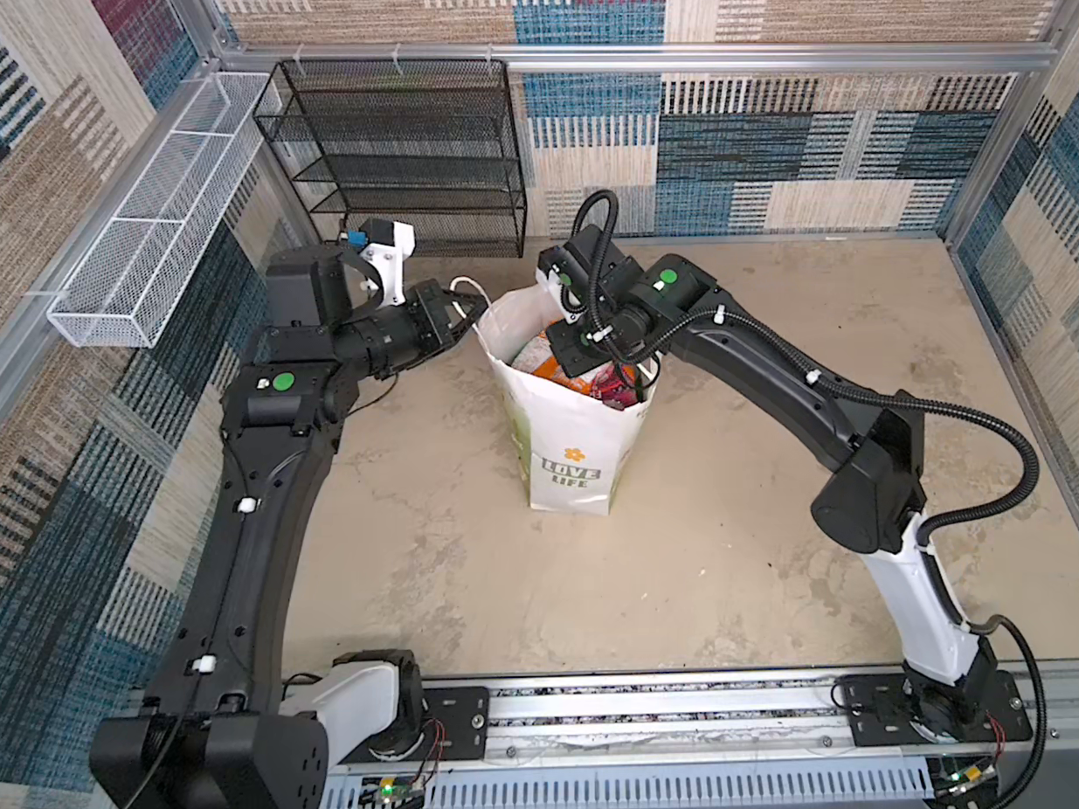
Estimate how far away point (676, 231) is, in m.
1.276
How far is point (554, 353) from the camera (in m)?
0.752
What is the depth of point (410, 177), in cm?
116.5
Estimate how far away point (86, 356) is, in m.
0.716
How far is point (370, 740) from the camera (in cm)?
68.4
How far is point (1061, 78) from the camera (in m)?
0.987
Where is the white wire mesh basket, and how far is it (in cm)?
(126, 289), 71.1 cm
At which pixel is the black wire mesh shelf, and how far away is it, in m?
(355, 143), 1.106 m
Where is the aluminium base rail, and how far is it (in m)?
(770, 739), 0.741 m
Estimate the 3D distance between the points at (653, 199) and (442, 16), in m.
0.477
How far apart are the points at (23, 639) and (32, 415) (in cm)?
21.2
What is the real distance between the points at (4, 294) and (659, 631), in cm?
77.7
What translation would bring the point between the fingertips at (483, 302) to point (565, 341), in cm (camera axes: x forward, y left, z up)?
2.9, -8.7, -4.3
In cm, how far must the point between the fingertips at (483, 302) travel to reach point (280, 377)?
25.3
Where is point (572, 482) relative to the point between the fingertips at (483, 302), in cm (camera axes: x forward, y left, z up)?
10.5, -9.1, -22.3
